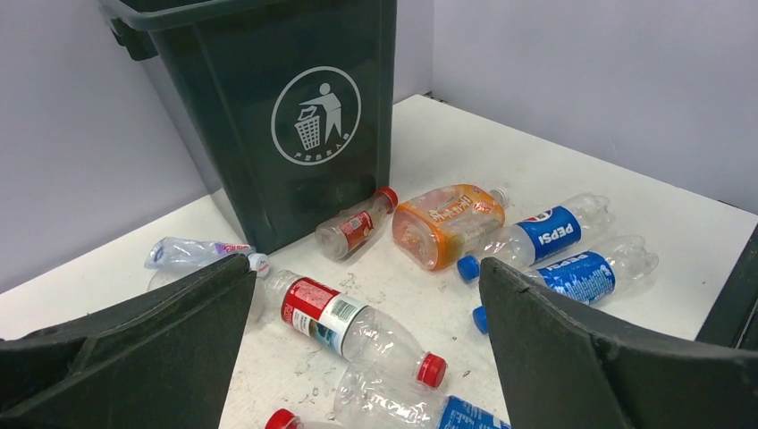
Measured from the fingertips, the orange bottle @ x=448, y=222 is 40.1 centimetres away.
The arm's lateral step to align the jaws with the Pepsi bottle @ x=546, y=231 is 22.5 centimetres right.
